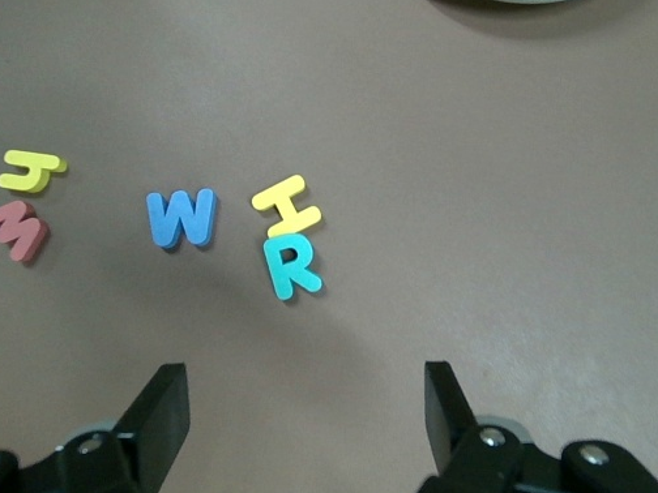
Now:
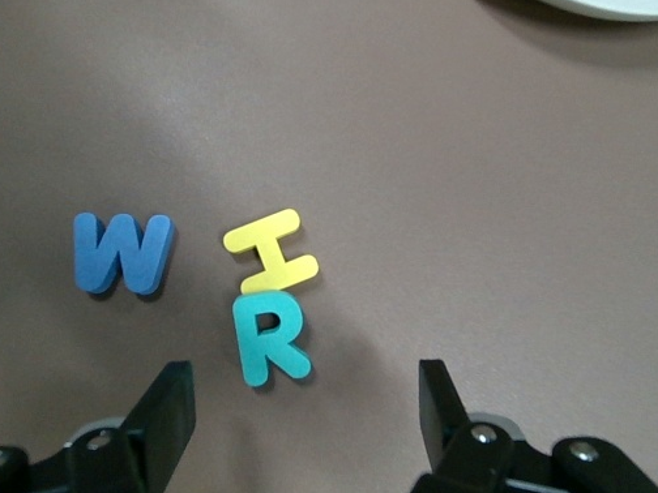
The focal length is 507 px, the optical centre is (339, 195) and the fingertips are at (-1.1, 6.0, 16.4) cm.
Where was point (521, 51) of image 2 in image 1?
[463, 35]
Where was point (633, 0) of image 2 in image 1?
out of view
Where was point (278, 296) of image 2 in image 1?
[294, 237]
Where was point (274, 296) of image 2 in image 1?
[291, 237]
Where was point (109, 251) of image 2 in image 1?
[173, 217]
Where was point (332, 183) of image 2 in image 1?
[325, 152]
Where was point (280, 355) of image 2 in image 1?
[299, 277]
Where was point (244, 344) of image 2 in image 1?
[274, 272]
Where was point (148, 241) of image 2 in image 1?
[199, 208]
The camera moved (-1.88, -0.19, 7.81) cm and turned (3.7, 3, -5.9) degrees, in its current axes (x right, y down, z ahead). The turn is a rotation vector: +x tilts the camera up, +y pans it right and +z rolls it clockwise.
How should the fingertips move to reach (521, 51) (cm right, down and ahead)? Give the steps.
In image 1: (463, 35)
Lens distortion: small
With the camera's turn undone = (463, 35) rotated by (-3.7, -3, 5.9) degrees = (447, 84)
Shift in x = 447 − 521 = -74 px
Pixels from centre = 447 − 339 = 108 px
Depth = (focal length × move right − pixels from centre × move ahead) ÷ shift = (507 × (-1.88) − 108 × 7.81) ÷ (-74) = (-953.16 − 843.48) ÷ (-74) = -1796.64 ÷ (-74) = 24.3 cm
Right of the camera = (x − centre x) × depth ÷ focal length = (521 − 339) × 24.3 ÷ 507 = 8.7 cm
Down from the camera = (y − centre y) × depth ÷ focal length = (51 − 195) × 24.3 ÷ 507 = -6.9 cm
From the fingertips = (right, down, depth) − fingertips = (8.7, -6.9, 24.3) − (-1.1, 6.0, 16.4) = (9.8, -12.9, 7.9) cm
Between the fingers? no
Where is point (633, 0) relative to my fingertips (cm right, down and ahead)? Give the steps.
In image 1: out of view, so can't triangulate
Depth by eye ≈ 24.5 cm
Right of the camera ≈ 14.4 cm
Down from the camera ≈ -9.5 cm
From the fingertips = (right, down, depth) − fingertips = (14.4, -9.5, 24.5) − (-1.1, 6.0, 16.4) = (15.5, -15.5, 8.1) cm
Between the fingers? no
